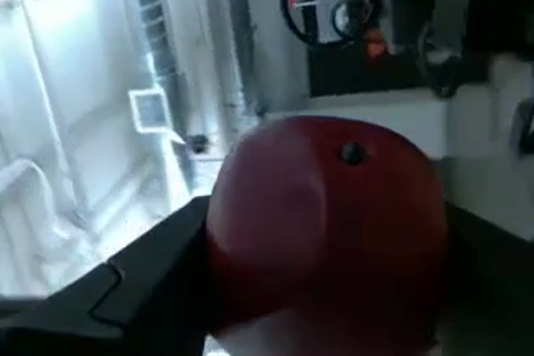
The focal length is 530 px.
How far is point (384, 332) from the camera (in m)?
0.079
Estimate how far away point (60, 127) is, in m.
3.298
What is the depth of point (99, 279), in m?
0.068
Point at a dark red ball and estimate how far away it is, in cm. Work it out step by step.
Pixel: (325, 223)
Opposite edges: (209, 240), (445, 257)
Span in pixels = √((445 − 209)² + (257 − 240)²) = 237 px
True span ≈ 3.8 cm
Distance from the camera = focal length × true span ÷ span in pixels = 530 × 3.8 ÷ 237 = 8.5 cm
